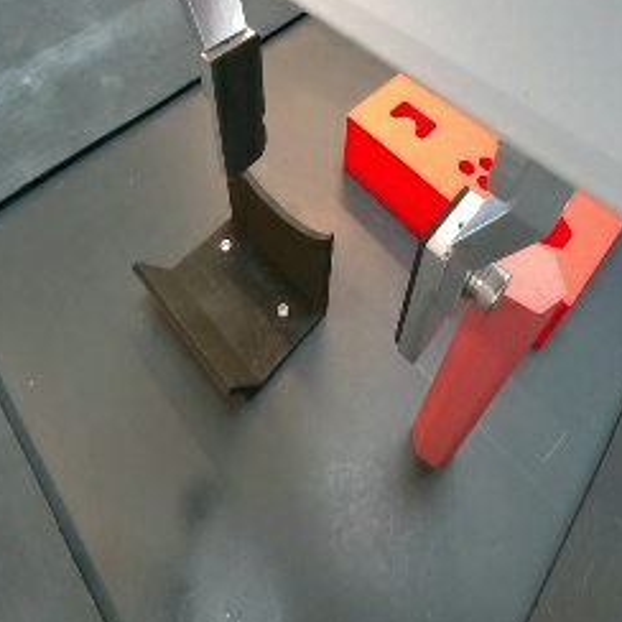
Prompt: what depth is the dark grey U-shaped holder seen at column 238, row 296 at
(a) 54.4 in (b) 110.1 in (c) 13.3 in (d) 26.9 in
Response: c

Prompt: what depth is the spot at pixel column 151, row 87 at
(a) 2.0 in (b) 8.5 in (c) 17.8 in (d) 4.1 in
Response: c

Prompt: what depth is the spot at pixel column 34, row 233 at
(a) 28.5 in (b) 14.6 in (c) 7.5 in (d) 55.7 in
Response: b

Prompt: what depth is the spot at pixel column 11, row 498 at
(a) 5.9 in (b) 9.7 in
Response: b

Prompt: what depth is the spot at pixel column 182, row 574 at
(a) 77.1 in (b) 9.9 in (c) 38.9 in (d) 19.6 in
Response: b

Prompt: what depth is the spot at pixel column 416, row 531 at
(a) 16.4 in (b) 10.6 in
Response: b

